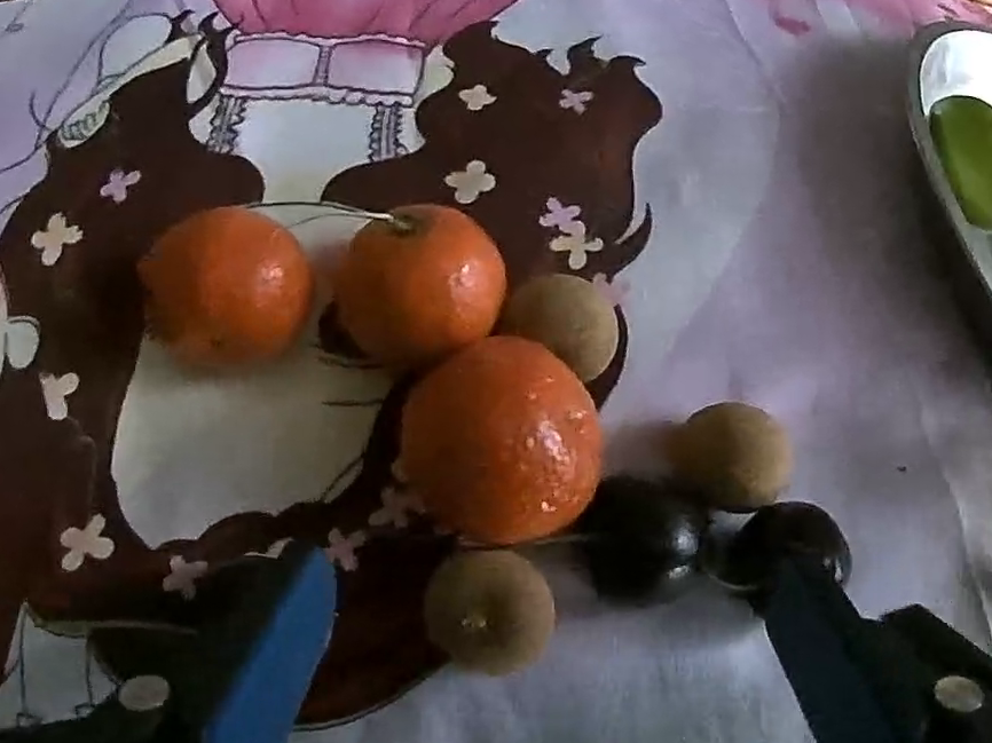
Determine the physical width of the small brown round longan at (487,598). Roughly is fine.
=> 26 mm.
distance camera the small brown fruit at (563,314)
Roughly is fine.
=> 155 mm.
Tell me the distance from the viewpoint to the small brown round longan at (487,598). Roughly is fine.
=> 127 mm.
